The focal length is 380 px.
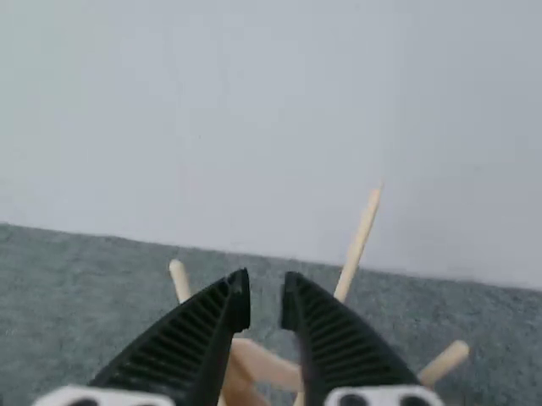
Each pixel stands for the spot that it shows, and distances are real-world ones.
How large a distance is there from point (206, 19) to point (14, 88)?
0.22 meters

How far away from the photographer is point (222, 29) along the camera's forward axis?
0.30 metres

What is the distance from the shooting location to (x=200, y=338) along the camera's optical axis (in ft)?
0.30

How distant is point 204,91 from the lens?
337 millimetres

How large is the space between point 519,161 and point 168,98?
11.99 inches

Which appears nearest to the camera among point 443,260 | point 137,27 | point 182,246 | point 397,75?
point 397,75

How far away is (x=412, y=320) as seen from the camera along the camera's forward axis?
1.192 ft

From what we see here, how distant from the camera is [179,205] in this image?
0.43 metres

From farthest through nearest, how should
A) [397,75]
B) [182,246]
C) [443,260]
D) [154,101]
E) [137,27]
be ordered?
[182,246] > [443,260] > [154,101] > [137,27] > [397,75]

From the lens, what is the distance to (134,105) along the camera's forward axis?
1.189ft

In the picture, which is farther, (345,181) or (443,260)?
(443,260)

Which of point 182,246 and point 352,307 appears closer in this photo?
point 352,307

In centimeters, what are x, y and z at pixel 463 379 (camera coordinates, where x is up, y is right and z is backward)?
(-14.6, 15.3, -31.8)

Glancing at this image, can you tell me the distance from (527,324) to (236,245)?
306 mm

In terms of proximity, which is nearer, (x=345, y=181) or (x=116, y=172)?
(x=345, y=181)

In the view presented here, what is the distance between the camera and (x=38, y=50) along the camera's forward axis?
0.35 meters

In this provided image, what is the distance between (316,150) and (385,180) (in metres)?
0.07

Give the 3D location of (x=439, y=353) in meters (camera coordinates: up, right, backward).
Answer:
(-0.132, 0.141, -0.336)

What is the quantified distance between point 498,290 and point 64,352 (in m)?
0.42

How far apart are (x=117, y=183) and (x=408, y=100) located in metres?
0.32

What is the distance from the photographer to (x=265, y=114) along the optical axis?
33.7 cm

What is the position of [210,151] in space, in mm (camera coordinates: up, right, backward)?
(51, -68, -376)

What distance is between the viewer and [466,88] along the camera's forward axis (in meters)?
0.28
